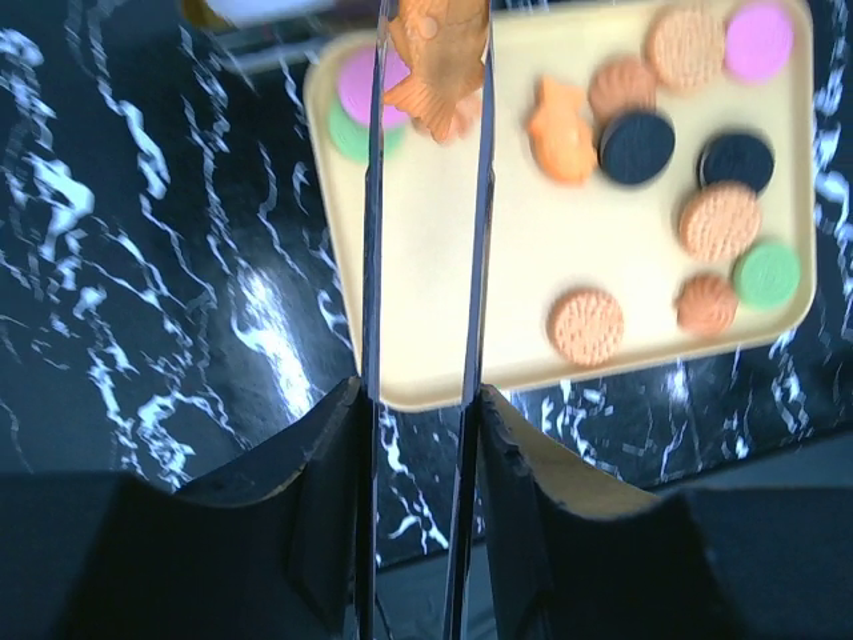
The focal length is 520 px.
(1) Numbering the items starting from the image's right edge, which gets number 1, the orange fish-shaped cookie at column 561, row 136 or the patterned round cookie at column 707, row 306?
Solution: The patterned round cookie
(2) With the camera looking straight north, which compass direction, west or east, leads from the orange fish-shaped cookie at column 561, row 136 toward the patterned round cookie at column 707, row 306?
Solution: East
